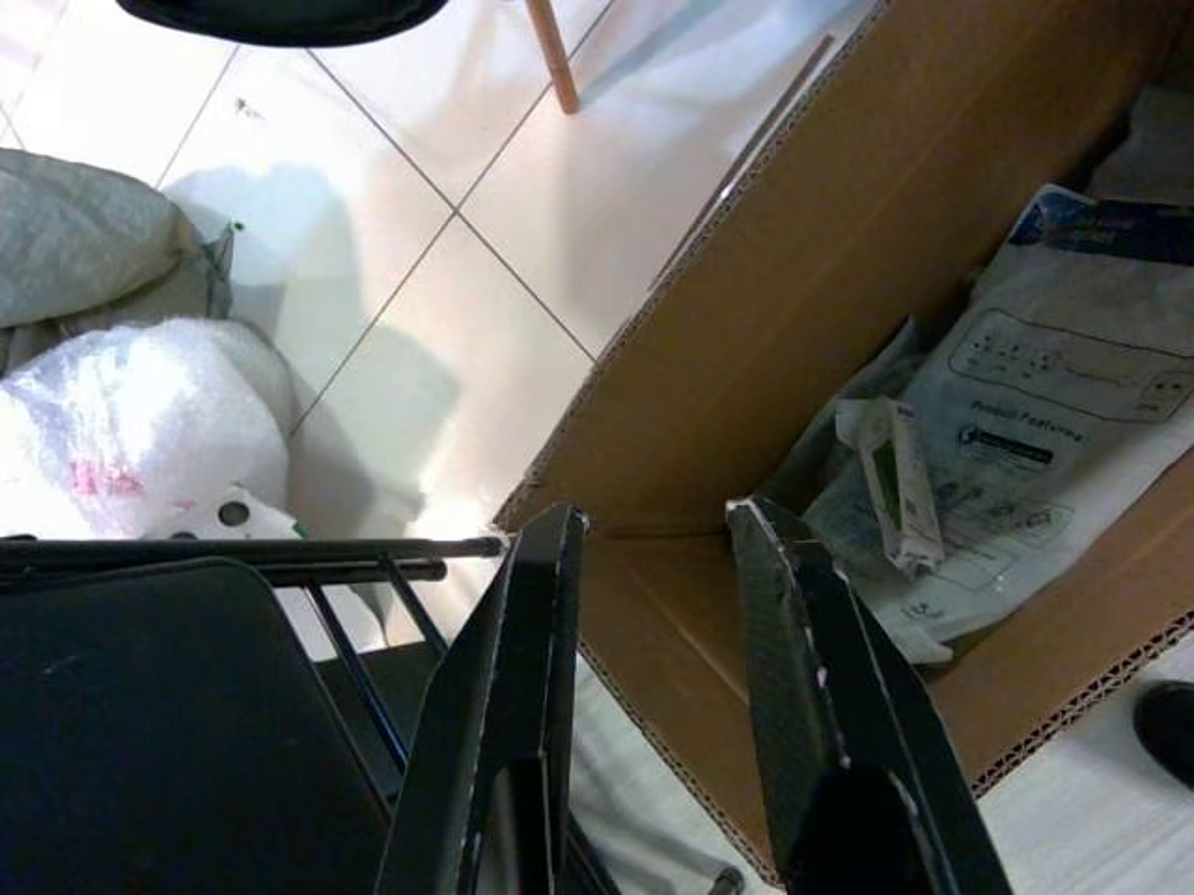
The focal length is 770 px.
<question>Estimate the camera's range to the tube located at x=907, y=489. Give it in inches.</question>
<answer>It's roughly 16.8 inches from the lens.</answer>
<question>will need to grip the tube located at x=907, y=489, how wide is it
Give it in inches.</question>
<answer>The tube located at x=907, y=489: about 1.4 inches.</answer>
